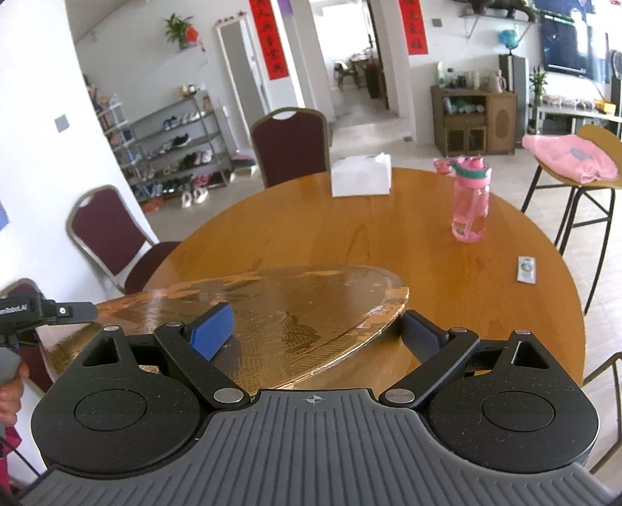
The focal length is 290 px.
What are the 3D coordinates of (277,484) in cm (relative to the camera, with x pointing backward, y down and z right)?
(-3.5, 3.8, -0.7)

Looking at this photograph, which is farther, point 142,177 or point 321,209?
point 142,177

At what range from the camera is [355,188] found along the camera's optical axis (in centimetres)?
75.1

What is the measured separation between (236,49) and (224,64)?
0.189m

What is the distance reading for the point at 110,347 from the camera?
7.2cm

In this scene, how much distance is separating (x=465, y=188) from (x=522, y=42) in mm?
2666

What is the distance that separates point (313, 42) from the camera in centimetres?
317.8

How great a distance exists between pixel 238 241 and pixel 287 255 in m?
0.161

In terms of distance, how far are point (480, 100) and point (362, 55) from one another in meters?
2.438

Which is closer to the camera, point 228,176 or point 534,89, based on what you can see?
point 534,89

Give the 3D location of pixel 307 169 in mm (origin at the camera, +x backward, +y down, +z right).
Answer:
(-1389, -382, -52)

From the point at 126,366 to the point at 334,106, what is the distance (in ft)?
14.684

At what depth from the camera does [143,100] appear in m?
2.533

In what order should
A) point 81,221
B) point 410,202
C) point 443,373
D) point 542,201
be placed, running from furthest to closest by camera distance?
1. point 542,201
2. point 81,221
3. point 410,202
4. point 443,373

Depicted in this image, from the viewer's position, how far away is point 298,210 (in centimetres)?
77.0

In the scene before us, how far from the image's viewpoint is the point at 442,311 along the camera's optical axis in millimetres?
437

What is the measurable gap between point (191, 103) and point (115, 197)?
1.687 metres

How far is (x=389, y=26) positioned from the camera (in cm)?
259.4

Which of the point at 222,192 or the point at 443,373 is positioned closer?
the point at 443,373

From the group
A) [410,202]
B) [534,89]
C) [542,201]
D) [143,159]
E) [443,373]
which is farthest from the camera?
[143,159]

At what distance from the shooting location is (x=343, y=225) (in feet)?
2.218

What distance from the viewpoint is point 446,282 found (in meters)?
0.480

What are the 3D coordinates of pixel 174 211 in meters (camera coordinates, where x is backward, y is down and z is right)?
(-2.799, -0.387, -1.517)
